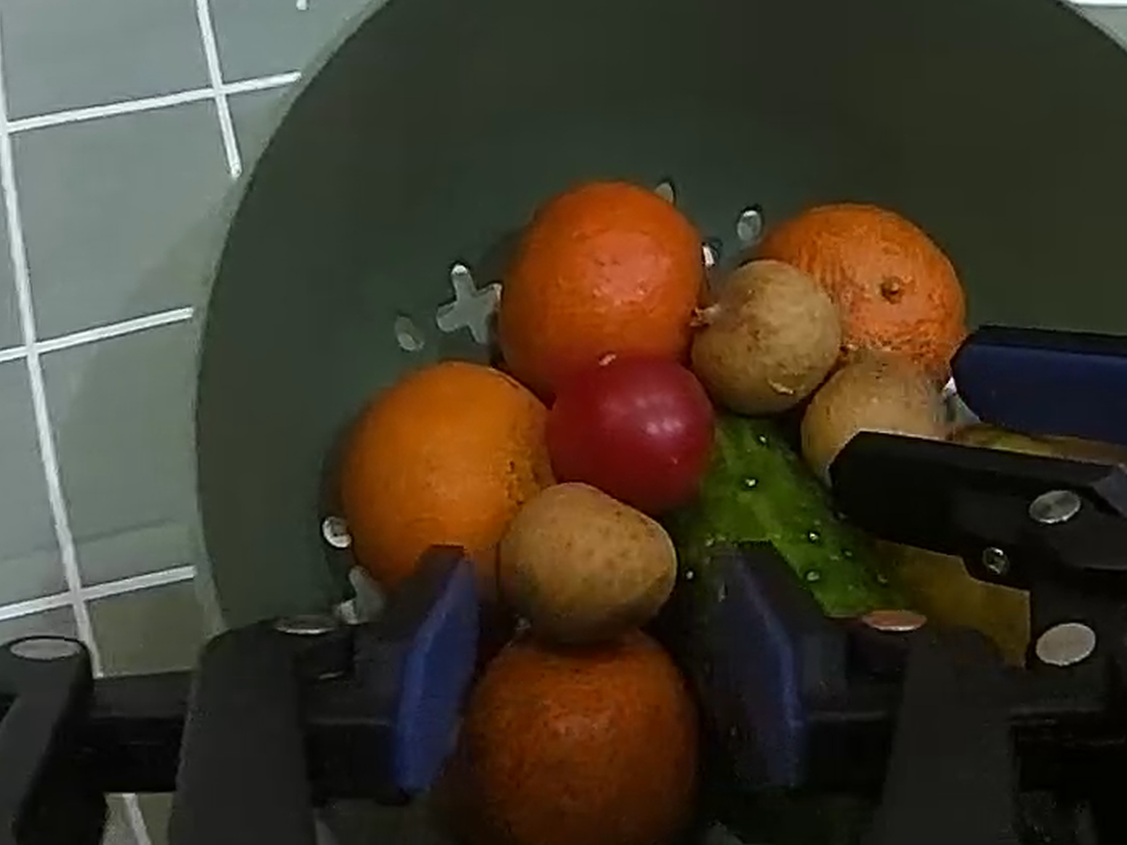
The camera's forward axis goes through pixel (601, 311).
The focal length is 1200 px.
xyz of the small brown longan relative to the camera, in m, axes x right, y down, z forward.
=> (-0.001, 0.041, 0.174)
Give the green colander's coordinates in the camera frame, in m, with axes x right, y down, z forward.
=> (0.030, -0.045, 0.227)
